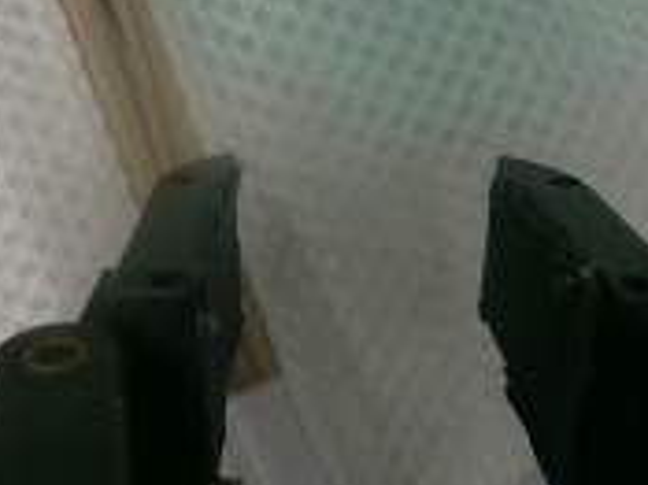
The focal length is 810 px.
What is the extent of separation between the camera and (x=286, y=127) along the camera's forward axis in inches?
5.28

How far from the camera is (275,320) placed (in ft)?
0.438

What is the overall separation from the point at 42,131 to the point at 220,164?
0.148 feet

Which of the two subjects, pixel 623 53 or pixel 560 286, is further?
pixel 623 53

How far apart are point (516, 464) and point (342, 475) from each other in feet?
0.099

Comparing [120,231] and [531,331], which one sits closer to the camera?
[531,331]

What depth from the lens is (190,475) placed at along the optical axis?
3.09 inches

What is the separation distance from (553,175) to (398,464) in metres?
0.061

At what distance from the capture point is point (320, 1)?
0.447ft

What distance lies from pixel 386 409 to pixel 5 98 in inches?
3.19

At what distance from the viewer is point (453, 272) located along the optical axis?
5.51 inches

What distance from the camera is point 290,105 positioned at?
0.134 meters

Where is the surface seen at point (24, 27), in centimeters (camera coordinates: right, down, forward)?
(-5.0, -3.6, 13.0)

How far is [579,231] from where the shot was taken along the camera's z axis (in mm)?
84

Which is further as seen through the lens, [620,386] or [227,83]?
[227,83]

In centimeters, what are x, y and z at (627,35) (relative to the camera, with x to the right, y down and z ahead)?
(5.5, -3.8, 14.8)

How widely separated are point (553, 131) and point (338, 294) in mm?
48

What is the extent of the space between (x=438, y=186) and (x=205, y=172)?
5.4 cm

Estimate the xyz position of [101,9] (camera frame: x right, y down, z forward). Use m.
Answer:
(-0.037, -0.039, 0.131)

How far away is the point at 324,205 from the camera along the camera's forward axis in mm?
135

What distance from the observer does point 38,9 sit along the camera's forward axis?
131 millimetres
